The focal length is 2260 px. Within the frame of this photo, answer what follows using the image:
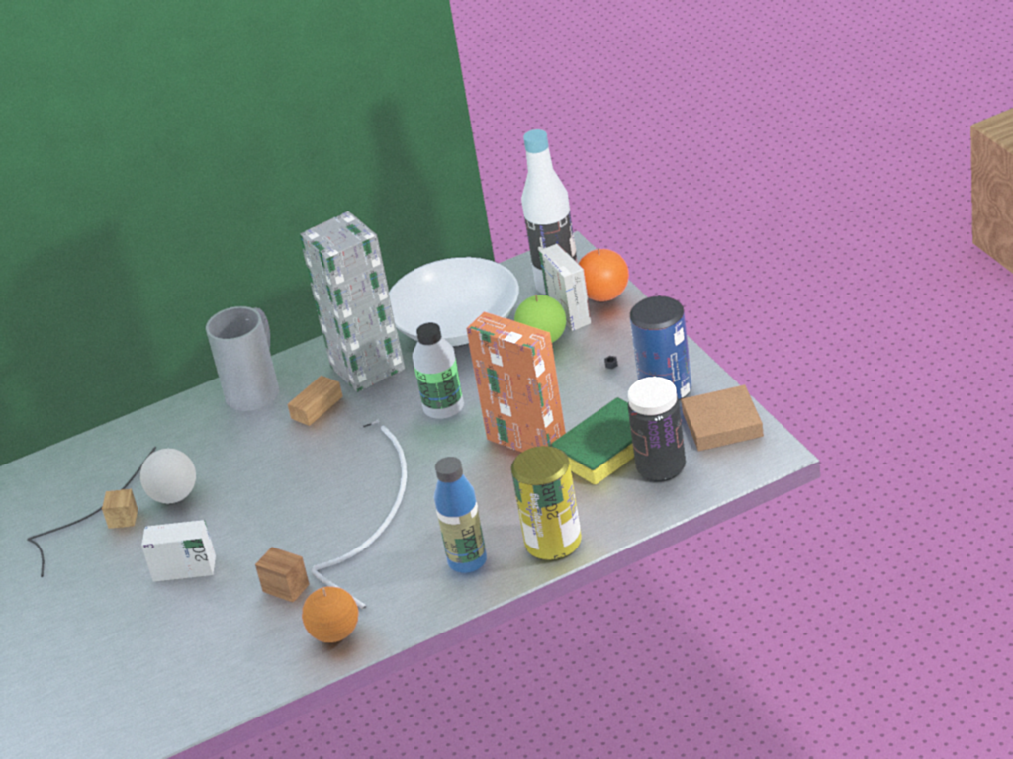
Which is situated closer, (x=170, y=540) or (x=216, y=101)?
(x=170, y=540)

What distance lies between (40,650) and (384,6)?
1.105 m

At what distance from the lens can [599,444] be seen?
2.687m

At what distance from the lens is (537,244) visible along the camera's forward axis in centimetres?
294.0

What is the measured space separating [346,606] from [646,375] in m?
0.503

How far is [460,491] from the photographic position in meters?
2.520

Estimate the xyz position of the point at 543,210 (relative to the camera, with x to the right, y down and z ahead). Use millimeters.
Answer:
(48, -217, 2902)

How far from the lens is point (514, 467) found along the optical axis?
252.7 cm

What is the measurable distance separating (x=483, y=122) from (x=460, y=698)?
5.374ft

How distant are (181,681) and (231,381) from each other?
48.1 centimetres

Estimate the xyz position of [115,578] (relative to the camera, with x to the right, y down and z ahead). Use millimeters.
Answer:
(-461, 235, 2660)

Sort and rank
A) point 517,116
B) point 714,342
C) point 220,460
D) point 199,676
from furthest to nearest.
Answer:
point 517,116, point 714,342, point 220,460, point 199,676

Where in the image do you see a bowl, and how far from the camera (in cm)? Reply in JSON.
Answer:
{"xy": [452, 295], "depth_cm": 300.3}

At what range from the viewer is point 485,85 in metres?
4.773

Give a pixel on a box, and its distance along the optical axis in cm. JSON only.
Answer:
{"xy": [565, 285], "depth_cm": 287.3}

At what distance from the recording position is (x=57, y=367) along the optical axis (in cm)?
325.7

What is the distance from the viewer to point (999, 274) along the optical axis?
400.5 cm

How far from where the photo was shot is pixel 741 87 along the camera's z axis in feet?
15.169
